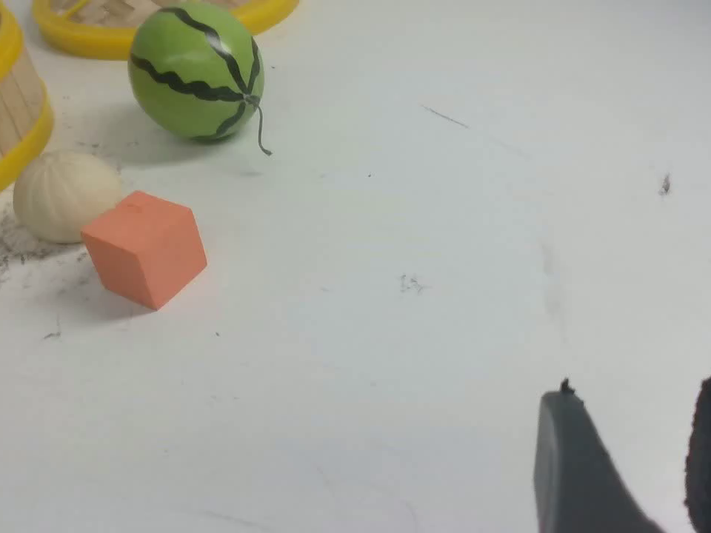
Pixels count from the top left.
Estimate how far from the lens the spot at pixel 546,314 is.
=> about 29.3 cm
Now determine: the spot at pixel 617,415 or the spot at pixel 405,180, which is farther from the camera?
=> the spot at pixel 405,180
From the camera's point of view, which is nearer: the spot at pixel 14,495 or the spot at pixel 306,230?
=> the spot at pixel 14,495
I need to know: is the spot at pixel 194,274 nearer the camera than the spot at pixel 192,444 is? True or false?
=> false
